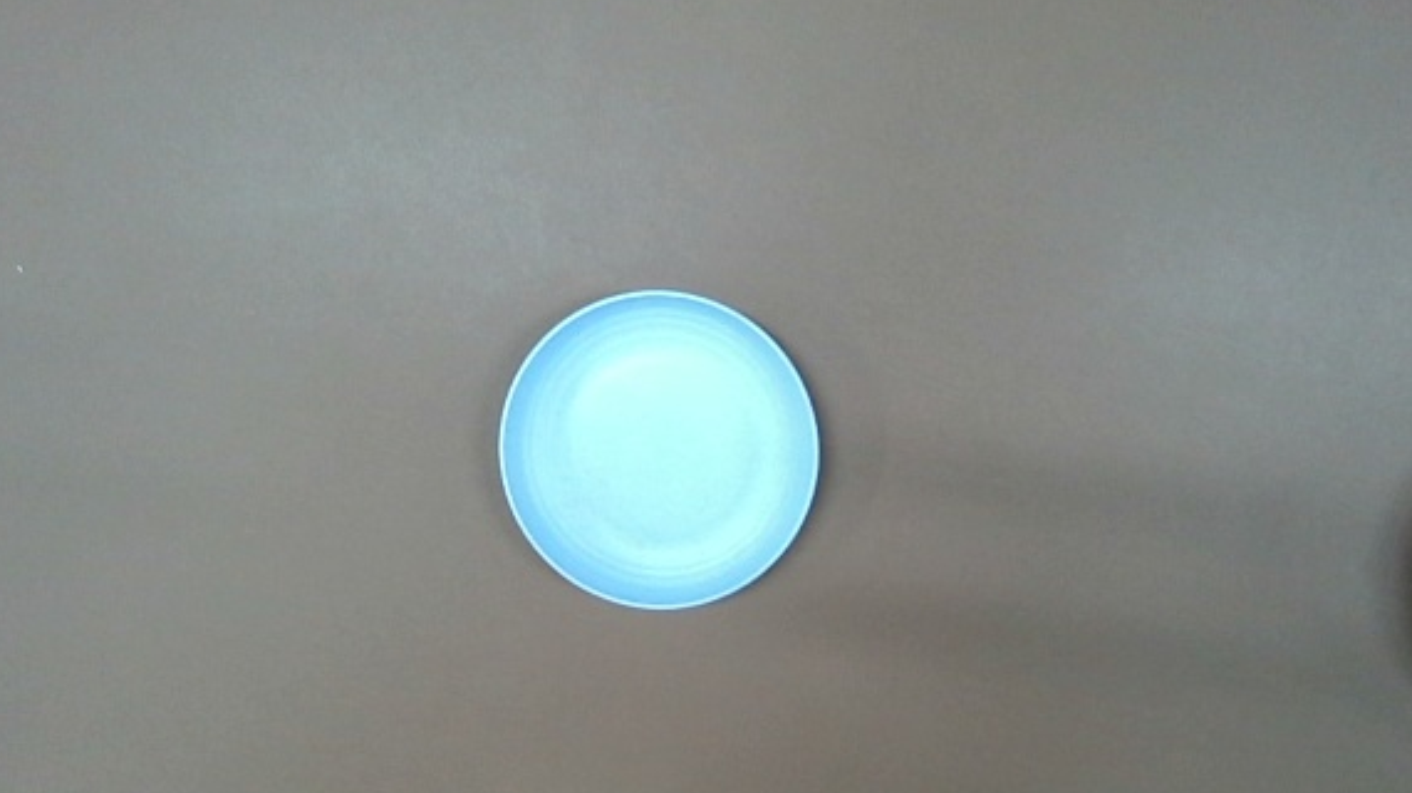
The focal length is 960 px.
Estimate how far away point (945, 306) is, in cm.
59.7
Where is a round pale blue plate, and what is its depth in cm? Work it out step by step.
Location: (657, 417)
Edges: (545, 336), (771, 562)
Size in pixels = sqrt((771 - 545)^2 + (562 - 336)^2) = 320 px
Physical size ≈ 19.9 cm
Depth = focal length * physical size / size in pixels = 960 * 19.9 / 320 = 59.7 cm
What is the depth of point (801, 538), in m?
0.631
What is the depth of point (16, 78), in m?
0.588
